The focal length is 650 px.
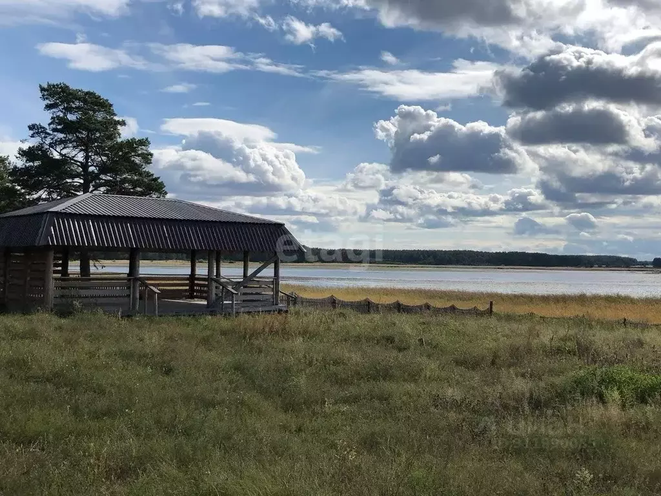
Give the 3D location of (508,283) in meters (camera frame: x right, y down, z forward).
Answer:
(21.30, 4.29, 77.50)

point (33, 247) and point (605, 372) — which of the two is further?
point (33, 247)

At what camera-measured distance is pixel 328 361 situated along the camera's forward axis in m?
13.7

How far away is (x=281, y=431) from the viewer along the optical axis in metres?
8.52

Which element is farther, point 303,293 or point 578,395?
point 303,293

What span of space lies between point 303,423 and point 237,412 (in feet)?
3.45

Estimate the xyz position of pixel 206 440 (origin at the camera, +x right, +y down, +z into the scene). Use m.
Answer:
(-1.47, 2.30, 7.72)

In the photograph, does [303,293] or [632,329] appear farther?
[303,293]

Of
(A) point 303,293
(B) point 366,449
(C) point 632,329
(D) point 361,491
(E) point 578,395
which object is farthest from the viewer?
(A) point 303,293

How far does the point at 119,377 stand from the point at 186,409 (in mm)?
2307

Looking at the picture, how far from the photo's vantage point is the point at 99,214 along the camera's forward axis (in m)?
21.2

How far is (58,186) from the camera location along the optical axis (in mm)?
34281

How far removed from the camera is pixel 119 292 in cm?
2195

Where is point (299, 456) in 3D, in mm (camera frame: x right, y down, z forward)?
(-345, 2300, 7125)

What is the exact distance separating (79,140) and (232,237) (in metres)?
15.5

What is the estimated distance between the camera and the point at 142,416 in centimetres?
879

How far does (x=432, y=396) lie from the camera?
10656mm

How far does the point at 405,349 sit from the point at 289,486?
10540 mm

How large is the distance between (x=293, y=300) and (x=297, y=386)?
53.6ft

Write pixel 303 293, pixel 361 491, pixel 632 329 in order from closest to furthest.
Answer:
pixel 361 491
pixel 632 329
pixel 303 293

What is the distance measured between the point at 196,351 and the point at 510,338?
892cm

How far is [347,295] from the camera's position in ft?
154

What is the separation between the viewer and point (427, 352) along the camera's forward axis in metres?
15.4
